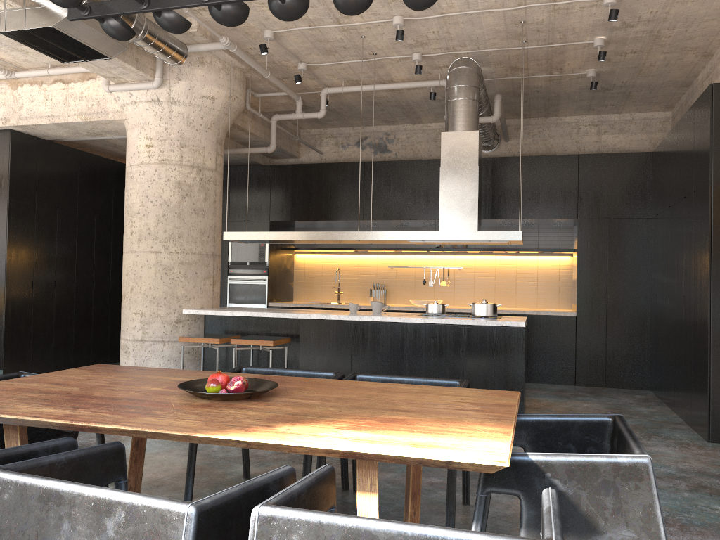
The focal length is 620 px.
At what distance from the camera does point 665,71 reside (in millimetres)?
7211

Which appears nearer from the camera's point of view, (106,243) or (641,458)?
(641,458)

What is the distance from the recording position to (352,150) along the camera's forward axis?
1008 cm

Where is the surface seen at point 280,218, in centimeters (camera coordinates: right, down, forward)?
(-119, -77, 929)

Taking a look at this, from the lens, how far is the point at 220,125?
278 inches

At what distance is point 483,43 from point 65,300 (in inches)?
244

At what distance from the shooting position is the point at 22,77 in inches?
281

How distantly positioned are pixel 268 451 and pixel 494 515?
6.10 ft

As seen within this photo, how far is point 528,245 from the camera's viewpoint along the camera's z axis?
9.28 meters

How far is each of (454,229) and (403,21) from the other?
203 cm

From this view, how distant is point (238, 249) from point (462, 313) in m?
3.50

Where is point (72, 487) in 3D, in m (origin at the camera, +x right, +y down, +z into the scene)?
(-0.73, 0.55, 1.57)

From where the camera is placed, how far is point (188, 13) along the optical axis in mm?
5410

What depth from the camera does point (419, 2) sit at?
8.82 ft

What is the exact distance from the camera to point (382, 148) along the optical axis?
32.6 ft

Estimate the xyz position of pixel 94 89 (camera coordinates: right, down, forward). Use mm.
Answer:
(-2967, -2016, 6971)

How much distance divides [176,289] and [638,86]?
239 inches

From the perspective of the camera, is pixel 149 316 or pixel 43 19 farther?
pixel 149 316

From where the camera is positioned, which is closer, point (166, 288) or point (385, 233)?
point (385, 233)

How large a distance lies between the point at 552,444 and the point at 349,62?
5429 millimetres

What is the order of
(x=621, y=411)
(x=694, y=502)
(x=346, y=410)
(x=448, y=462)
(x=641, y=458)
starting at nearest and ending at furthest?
(x=448, y=462)
(x=641, y=458)
(x=346, y=410)
(x=694, y=502)
(x=621, y=411)

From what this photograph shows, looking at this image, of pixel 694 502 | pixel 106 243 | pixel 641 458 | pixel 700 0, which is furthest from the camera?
pixel 106 243

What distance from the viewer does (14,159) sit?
750cm
